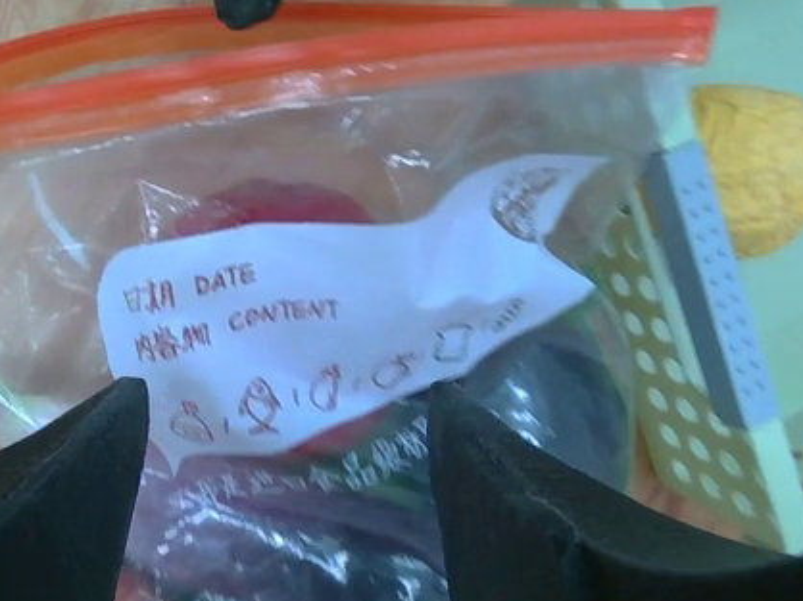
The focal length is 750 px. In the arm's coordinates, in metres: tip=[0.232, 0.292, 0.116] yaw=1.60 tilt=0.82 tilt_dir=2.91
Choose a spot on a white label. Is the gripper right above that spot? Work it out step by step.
White label: pixel (269, 335)
Going straight down, the gripper lands at: (268, 384)
Offset right in the image ≈ 0.000 m
Offset up in the image ≈ 0.011 m
Image right, in the arm's axes = (cos(yaw), sin(yaw)) = (cos(1.60), sin(1.60)) = (-0.029, 1.000)
Image up, in the arm's axes = (-sin(yaw), cos(yaw)) = (-1.000, -0.029)
Move = offset right * image right + offset up * image up = 0.000 * (-0.029, 1.000) + 0.011 * (-1.000, -0.029) = (-0.011, 0.000) m
Target = tip + move = (0.232, 0.292) + (-0.011, 0.000) = (0.221, 0.292) m
Length of the move = sqrt((-0.011)^2 + 0.000^2) = 0.011 m
Lined up (within 0.02 m)? 0.011 < 0.02, so yes
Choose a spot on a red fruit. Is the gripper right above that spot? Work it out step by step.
Red fruit: pixel (256, 200)
Going straight down, the gripper lands at: (268, 384)
Offset right in the image ≈ -0.002 m
Offset up in the image ≈ 0.040 m
Image right, in the arm's axes = (cos(yaw), sin(yaw)) = (cos(1.60), sin(1.60)) = (-0.029, 1.000)
Image up, in the arm's axes = (-sin(yaw), cos(yaw)) = (-1.000, -0.029)
Move = offset right * image right + offset up * image up = -0.002 * (-0.029, 1.000) + 0.040 * (-1.000, -0.029) = (-0.040, -0.003) m
Target = tip + move = (0.232, 0.292) + (-0.040, -0.003) = (0.192, 0.289) m
Length of the move = sqrt((-0.040)^2 + (-0.003)^2) = 0.040 m
Lined up (within 0.02 m)? 0.040 >= 0.02, so no
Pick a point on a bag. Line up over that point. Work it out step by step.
Bag: pixel (312, 216)
Going straight down, the gripper lands at: (268, 384)
Offset right in the image ≈ 0.010 m
Offset up in the image ≈ 0.037 m
Image right, in the arm's axes = (cos(yaw), sin(yaw)) = (cos(1.60), sin(1.60)) = (-0.029, 1.000)
Image up, in the arm's axes = (-sin(yaw), cos(yaw)) = (-1.000, -0.029)
Move = offset right * image right + offset up * image up = 0.010 * (-0.029, 1.000) + 0.037 * (-1.000, -0.029) = (-0.037, 0.009) m
Target = tip + move = (0.232, 0.292) + (-0.037, 0.009) = (0.195, 0.301) m
Length of the move = sqrt((-0.037)^2 + 0.009^2) = 0.038 m
Lined up to begin with (within 0.02 m)? 0.038 >= 0.02, so no
